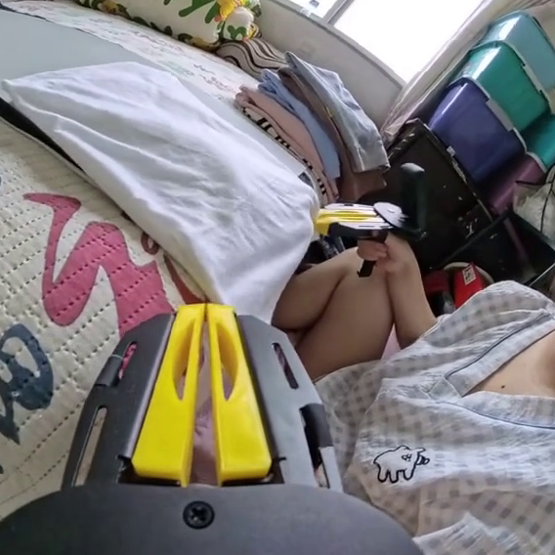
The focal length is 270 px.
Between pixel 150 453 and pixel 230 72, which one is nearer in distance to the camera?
pixel 150 453

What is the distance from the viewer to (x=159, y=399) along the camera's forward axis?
2.72 inches

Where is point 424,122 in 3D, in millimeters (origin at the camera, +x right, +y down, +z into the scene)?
(935, -917, 1437)

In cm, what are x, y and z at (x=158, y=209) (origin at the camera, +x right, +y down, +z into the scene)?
(-10.6, -6.4, 23.1)

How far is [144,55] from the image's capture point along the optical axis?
614mm

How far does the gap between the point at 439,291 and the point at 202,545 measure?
141.0 cm

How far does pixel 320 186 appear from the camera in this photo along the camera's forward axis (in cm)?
78.3

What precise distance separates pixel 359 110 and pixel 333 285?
0.68m

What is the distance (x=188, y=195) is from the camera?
26.6cm

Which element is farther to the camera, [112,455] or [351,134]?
[351,134]

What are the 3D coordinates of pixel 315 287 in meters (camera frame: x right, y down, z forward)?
(0.097, 0.025, 0.706)

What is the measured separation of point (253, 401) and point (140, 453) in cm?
3.6

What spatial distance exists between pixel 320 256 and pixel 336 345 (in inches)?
18.37

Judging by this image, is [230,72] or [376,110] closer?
[230,72]

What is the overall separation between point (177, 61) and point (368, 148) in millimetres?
699

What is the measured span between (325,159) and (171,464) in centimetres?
83.3

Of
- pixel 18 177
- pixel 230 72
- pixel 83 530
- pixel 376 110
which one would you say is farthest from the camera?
pixel 376 110

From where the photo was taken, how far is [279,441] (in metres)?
0.07

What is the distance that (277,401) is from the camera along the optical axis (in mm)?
77

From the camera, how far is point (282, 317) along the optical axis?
73.2 cm

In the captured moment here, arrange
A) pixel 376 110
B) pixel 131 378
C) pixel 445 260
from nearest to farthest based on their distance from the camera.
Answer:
pixel 131 378
pixel 445 260
pixel 376 110

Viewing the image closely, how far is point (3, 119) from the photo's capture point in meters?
0.18

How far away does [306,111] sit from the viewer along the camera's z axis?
0.75m
